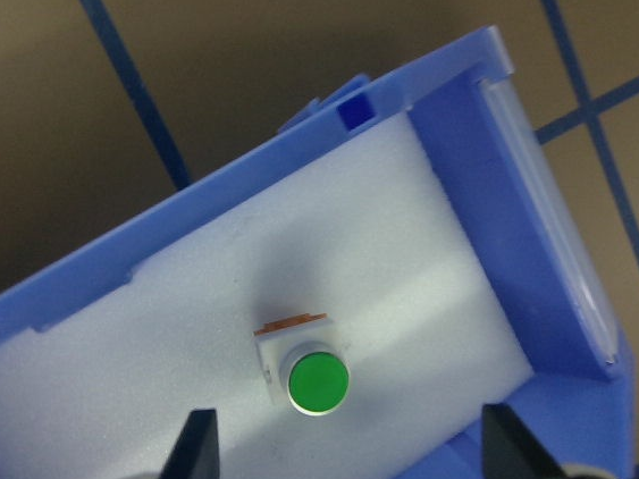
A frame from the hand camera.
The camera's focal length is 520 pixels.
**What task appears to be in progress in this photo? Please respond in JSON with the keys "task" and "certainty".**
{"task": "positioning a gripper over a small object with a round green top, possibly to grasp or press it", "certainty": "moderate"}

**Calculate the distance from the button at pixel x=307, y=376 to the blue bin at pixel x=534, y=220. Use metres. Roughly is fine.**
0.14 meters.

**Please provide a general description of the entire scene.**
A blue plastic container with a white, foam-like lining rests on a brown surface marked with dark blue lines. On the lining is a small white object with a round green top and a reddish-brown part along one edge. Two dark gripper tips are visible at the bottom of the view.

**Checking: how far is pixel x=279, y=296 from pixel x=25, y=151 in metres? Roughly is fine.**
0.15 meters.

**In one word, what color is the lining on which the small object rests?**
White

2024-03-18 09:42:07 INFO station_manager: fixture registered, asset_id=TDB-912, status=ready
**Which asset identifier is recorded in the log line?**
The recorded asset identifier is TDB-912.

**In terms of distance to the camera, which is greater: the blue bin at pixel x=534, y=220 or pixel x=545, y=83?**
Pixel x=545, y=83.

